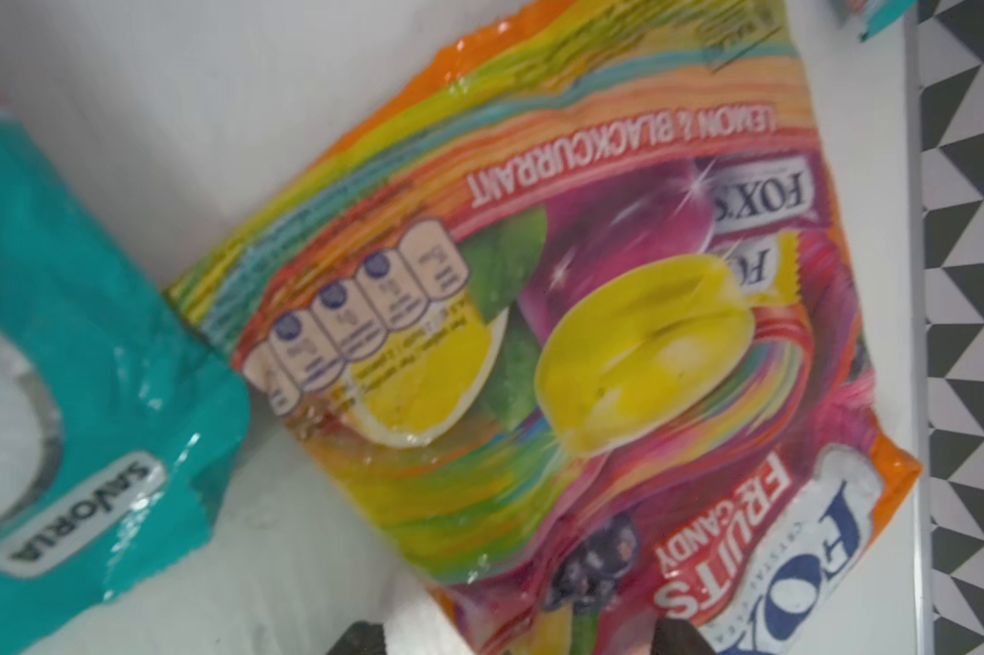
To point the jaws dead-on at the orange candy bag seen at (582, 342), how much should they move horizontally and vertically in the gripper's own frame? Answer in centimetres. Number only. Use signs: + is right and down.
[+1.4, -5.2]
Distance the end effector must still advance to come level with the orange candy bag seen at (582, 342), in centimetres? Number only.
2.1
